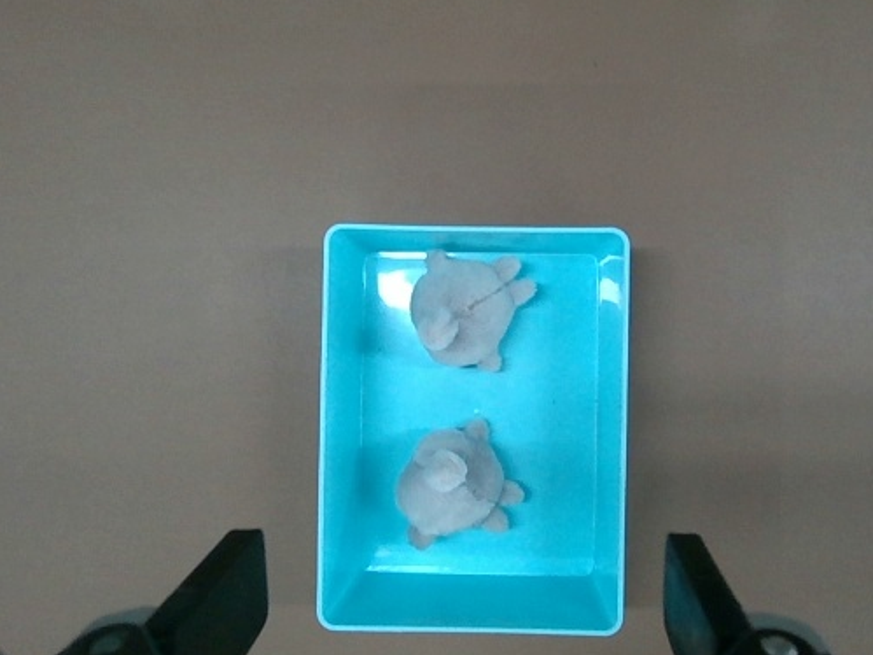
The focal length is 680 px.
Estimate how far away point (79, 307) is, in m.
0.638
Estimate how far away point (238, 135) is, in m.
0.642
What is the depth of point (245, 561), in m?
0.139
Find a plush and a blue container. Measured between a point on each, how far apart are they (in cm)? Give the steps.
Plush: at (464, 300), depth: about 59.4 cm
Blue container: at (543, 578), depth: about 62.8 cm
Difference across the image: about 26.7 cm
Depth difference = 62.8 - 59.4 = 3.4 cm
Straight-line distance = sqrt(difference across the image^2 + depth difference^2) = sqrt(26.7^2 + 3.4^2) = 26.9 cm
